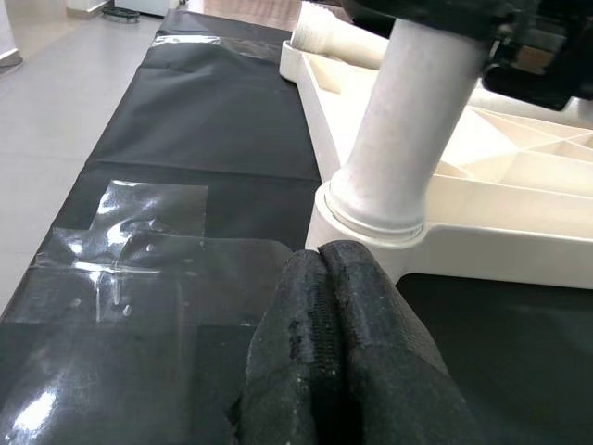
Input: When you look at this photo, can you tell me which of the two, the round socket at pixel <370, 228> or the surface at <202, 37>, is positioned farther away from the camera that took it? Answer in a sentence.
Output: The surface at <202, 37> is further away.
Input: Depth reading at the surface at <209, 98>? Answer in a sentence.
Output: Its depth is about 368 mm.
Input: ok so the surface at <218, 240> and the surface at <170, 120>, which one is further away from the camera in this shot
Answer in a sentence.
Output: The surface at <170, 120> is the more distant one.
